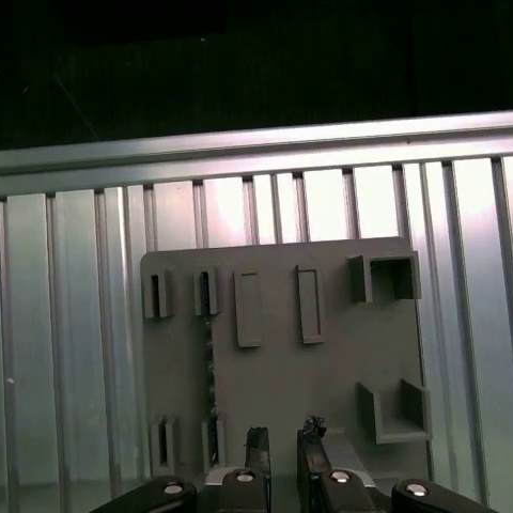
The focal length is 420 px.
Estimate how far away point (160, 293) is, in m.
0.30
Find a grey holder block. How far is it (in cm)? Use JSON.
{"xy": [395, 412], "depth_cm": 31.4}
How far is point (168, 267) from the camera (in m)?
0.32
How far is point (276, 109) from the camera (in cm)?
112.0
